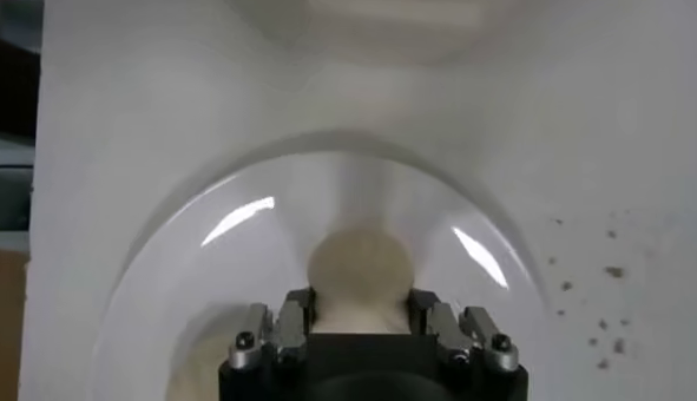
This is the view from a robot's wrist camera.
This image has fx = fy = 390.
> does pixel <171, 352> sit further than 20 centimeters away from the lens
yes
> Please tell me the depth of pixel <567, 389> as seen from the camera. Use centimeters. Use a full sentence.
In camera coordinates, pixel <567, 389> has a depth of 29.0 centimeters.
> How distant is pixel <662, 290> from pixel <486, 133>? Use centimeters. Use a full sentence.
Taking depth into account, pixel <486, 133> and pixel <662, 290> are 18.3 centimeters apart.
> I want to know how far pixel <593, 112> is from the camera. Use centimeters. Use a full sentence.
The range from the camera to pixel <593, 112> is 31.2 centimeters.
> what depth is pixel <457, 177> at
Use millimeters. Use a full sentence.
The depth of pixel <457, 177> is 301 millimeters.
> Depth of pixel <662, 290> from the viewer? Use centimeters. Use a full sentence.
Pixel <662, 290> has a depth from the camera of 30.1 centimeters.
